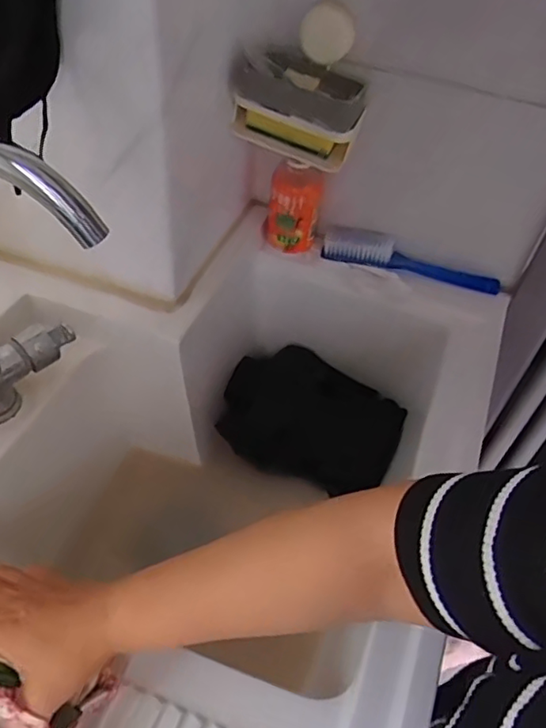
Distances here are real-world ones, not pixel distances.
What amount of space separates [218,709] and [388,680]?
132 mm

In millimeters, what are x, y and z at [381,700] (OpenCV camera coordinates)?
(82, 254, 435)

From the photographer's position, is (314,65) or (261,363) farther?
(261,363)

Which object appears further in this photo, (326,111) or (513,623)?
(326,111)

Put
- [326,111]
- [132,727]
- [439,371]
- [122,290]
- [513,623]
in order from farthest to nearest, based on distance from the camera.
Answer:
[439,371] → [122,290] → [326,111] → [132,727] → [513,623]

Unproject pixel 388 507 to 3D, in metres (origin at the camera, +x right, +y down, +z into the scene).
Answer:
(0.074, 0.092, 0.372)

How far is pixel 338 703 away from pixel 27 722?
0.22 meters

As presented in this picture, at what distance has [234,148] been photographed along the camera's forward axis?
2.373 ft

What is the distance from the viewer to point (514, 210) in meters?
0.67

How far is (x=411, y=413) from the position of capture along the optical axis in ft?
2.58

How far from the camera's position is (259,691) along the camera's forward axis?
0.45 m

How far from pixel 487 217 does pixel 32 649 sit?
2.055 feet

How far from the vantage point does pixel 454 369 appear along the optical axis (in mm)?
752

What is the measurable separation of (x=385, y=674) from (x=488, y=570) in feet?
0.63

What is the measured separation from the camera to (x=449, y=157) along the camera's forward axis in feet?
2.11

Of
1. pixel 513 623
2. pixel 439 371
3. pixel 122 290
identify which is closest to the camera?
pixel 513 623

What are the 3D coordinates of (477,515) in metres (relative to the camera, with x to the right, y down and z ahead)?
(0.119, 0.088, 0.336)

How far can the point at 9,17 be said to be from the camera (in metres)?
0.44

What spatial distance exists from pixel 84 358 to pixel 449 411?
1.542 feet

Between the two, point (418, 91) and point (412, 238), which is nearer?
point (418, 91)

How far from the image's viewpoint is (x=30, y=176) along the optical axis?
38.0 cm

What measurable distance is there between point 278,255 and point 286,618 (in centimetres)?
50.4

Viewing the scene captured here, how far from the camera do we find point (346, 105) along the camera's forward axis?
1.870 feet
